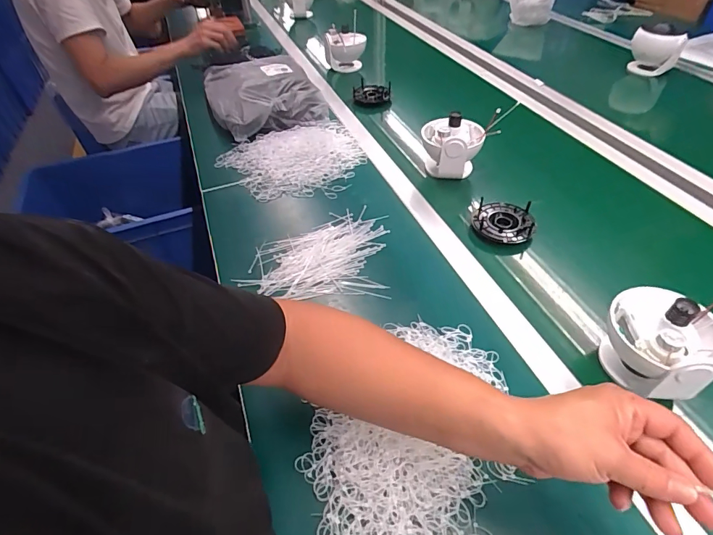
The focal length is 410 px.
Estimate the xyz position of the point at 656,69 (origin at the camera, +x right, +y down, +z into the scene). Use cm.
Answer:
(78.6, -51.8, 107.2)

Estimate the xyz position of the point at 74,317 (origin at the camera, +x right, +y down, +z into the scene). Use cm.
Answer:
(-15.4, 2.7, 22.4)

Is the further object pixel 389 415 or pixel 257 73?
pixel 257 73

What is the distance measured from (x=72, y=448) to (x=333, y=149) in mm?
740

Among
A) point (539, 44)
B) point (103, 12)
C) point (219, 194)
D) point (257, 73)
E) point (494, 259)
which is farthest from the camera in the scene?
point (539, 44)

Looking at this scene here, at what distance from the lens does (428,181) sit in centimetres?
85.1

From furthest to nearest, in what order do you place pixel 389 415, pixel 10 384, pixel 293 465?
pixel 293 465, pixel 389 415, pixel 10 384

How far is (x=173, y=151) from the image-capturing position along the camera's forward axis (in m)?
1.273

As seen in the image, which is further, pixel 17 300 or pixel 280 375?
pixel 280 375

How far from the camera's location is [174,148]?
1264 millimetres

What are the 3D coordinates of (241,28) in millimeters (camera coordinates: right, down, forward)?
(-366, -761, 1305)

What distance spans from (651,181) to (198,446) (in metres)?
0.928

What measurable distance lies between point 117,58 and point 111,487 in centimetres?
115.3

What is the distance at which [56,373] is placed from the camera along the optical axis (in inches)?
8.20

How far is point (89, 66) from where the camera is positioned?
3.323ft

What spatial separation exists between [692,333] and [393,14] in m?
1.530

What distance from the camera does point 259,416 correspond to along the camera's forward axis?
0.472 meters

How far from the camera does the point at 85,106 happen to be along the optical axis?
1.229 m

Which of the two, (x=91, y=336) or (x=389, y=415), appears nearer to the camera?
(x=91, y=336)

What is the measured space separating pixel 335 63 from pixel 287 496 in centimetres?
112.3

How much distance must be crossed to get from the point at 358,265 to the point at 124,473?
0.450 meters

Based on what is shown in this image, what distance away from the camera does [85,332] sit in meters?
0.225

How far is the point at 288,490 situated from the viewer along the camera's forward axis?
421 mm
